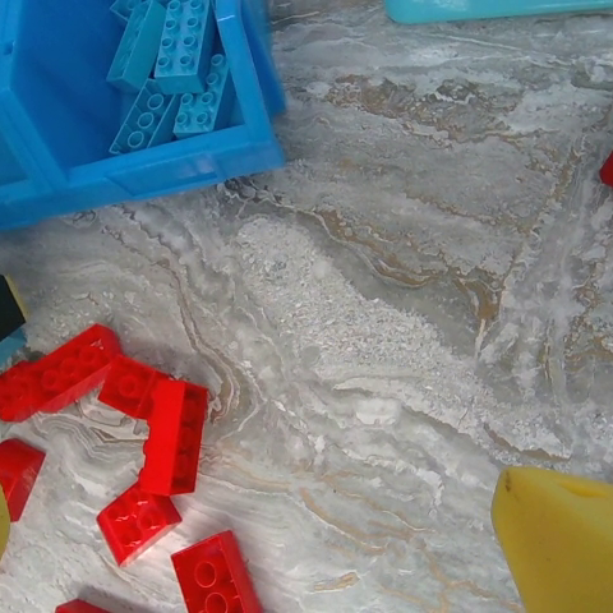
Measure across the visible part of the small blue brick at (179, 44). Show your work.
True span ≈ 3.5 cm
Edge pixels: (161, 41), (211, 51)
Span in pixels = sqrt((211 - 161)^2 + (51 - 41)^2) = 51 px
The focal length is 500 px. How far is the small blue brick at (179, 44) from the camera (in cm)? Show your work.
Distance from the camera = focal length * true span / span in pixels = 500 * 3.5 / 51 = 34.3 cm
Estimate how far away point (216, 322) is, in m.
0.33
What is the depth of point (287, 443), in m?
0.29
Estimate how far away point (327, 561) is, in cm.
26.6
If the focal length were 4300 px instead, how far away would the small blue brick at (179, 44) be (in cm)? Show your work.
Distance from the camera = focal length * true span / span in pixels = 4300 * 3.5 / 51 = 295.1 cm
